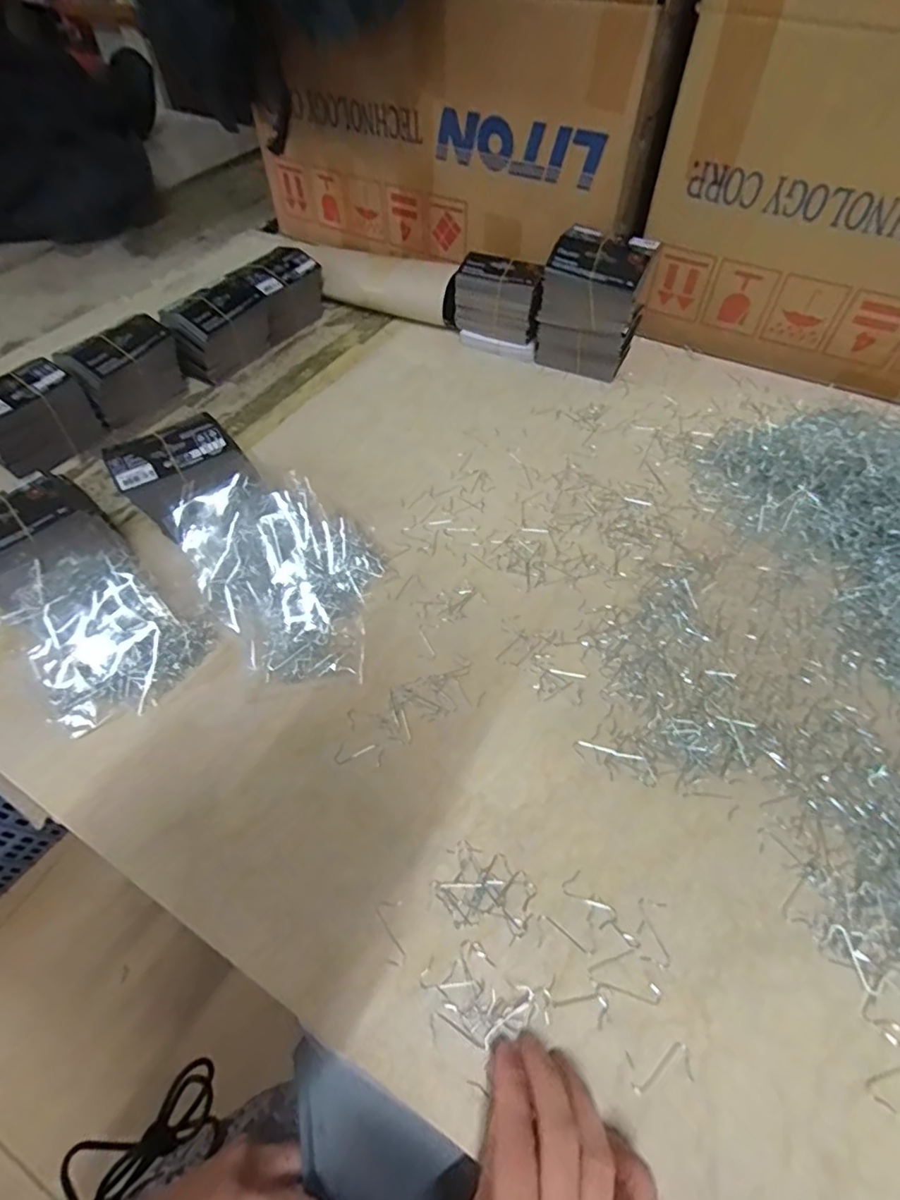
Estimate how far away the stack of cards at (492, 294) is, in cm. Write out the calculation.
Edge pixels: (445, 288), (539, 308)
Physical size ≈ 12.2 cm
Size in the image = √((539 − 445)² + (308 − 288)²) = 96 px
Focal length ≈ 550 px
Depth = focal length × physical size ÷ size in the image = 550 × 12.2 ÷ 96 = 69.9 cm
